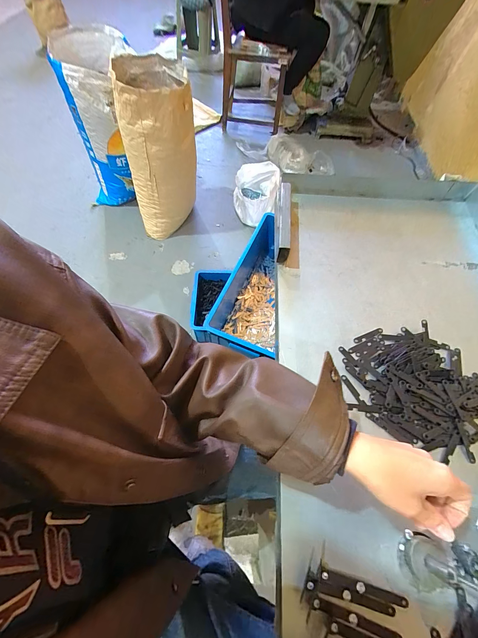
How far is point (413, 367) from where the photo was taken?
374 mm

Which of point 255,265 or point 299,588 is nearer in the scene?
point 299,588

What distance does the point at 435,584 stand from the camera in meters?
0.27

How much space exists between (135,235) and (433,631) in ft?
5.95

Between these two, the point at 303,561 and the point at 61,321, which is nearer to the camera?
the point at 61,321

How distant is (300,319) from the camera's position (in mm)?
423

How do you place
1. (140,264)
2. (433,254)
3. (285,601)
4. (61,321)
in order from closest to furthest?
(61,321)
(285,601)
(433,254)
(140,264)

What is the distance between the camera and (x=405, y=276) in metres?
0.47

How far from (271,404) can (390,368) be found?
222 millimetres

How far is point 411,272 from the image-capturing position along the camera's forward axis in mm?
475

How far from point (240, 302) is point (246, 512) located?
0.80 m

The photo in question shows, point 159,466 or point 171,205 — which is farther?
point 171,205

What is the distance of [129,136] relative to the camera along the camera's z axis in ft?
3.78

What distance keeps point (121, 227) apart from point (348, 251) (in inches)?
63.75

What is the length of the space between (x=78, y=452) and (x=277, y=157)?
2.28 meters

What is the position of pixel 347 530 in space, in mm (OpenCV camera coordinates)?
(121, 236, 296)

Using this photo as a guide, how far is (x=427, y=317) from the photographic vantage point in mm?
422

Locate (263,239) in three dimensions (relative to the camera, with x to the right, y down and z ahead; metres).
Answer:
(0.110, -0.357, 1.196)

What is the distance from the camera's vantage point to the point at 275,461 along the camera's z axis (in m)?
0.26

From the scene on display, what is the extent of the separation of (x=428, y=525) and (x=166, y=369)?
282 millimetres

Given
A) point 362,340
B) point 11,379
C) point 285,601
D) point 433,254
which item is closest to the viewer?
point 11,379

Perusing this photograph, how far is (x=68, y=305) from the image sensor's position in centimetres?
19.1

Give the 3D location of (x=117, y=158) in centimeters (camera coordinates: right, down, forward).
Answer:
(-64.6, -85.4, 141.2)
